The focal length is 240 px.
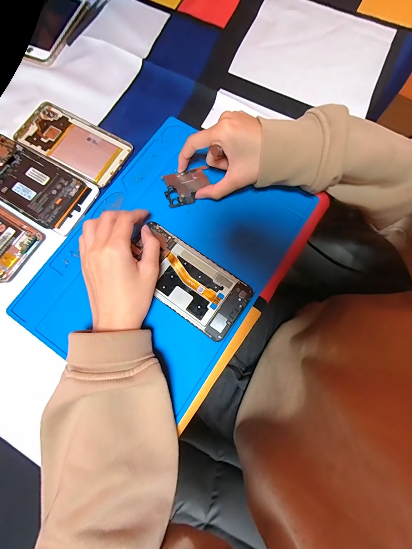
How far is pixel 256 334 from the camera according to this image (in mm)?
461

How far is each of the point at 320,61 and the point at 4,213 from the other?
0.481 meters

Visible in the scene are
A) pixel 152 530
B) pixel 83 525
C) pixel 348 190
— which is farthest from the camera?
pixel 348 190

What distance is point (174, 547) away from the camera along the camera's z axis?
209 millimetres

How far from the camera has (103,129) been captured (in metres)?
0.327

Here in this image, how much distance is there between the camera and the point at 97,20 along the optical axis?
14.89 inches

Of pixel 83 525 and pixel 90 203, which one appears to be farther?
pixel 90 203

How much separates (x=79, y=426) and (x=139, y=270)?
14.4cm

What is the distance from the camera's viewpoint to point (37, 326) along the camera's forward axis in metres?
0.270

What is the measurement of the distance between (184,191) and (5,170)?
0.230 m

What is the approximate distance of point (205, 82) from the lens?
0.344m

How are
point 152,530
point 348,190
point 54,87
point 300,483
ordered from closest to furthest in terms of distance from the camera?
1. point 152,530
2. point 300,483
3. point 348,190
4. point 54,87

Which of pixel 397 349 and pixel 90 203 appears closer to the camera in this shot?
pixel 397 349

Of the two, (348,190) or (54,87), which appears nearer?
(348,190)

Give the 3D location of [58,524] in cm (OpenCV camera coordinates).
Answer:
(-11.4, 19.3, 18.7)

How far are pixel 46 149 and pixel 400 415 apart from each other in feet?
1.631

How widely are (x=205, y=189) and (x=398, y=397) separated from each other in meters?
0.290

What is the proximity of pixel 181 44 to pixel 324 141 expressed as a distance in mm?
287

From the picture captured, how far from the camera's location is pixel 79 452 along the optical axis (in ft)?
0.649

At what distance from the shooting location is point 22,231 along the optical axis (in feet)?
0.946

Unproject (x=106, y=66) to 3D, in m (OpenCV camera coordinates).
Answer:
(-0.145, -0.305, 0.356)

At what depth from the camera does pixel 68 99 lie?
341 mm

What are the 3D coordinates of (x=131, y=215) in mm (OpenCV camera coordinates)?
(-76, -61, 248)
